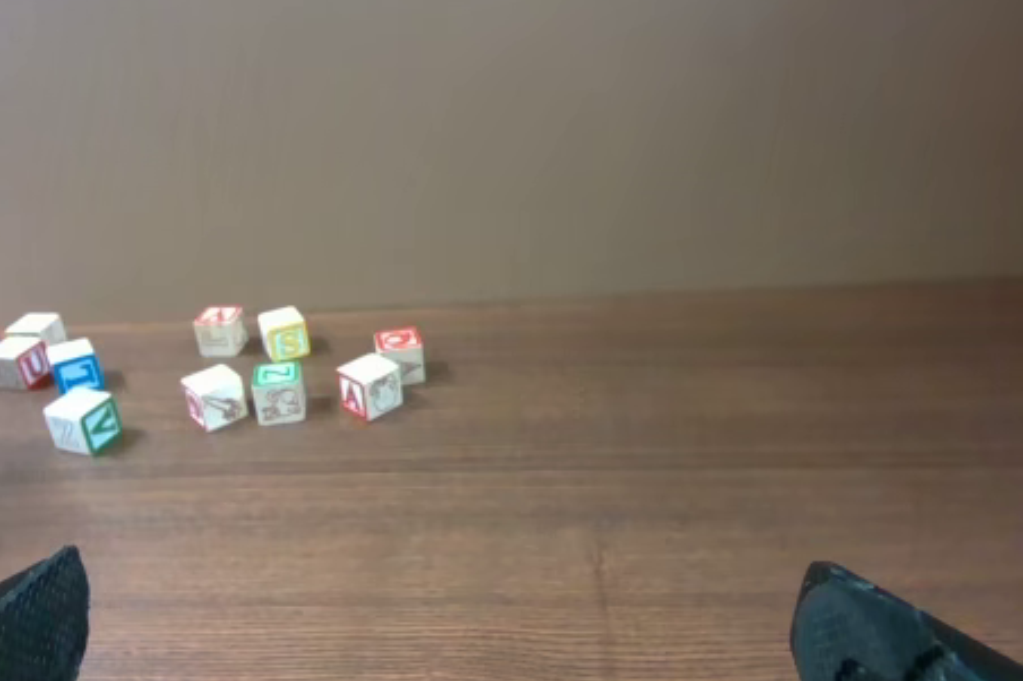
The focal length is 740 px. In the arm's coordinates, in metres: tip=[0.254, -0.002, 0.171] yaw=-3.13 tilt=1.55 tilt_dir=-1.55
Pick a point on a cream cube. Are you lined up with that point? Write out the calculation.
Cream cube: pixel (213, 390)
Spot straight below the gripper: below the image
Gap right in the image ~ -0.157 m
Gap up in the image ~ 0.332 m
Image right, in the arm's axes = (cos(yaw), sin(yaw)) = (cos(-3.13), sin(-3.13)) = (-1.000, -0.012)
Image up, in the arm's axes = (-sin(yaw), cos(yaw)) = (0.012, -1.000)
Move = gap right * image right + gap up * image up = -0.157 * (-1.000, -0.012) + 0.332 * (0.012, -1.000) = (0.161, -0.330) m
Goal = tip + move = (0.254, -0.002) + (0.161, -0.330) = (0.415, -0.332) m
Length of the move = sqrt(0.161**2 + (-0.330)**2) = 0.367 m
Lined up (within 0.02 m)? 0.367 >= 0.02, so no
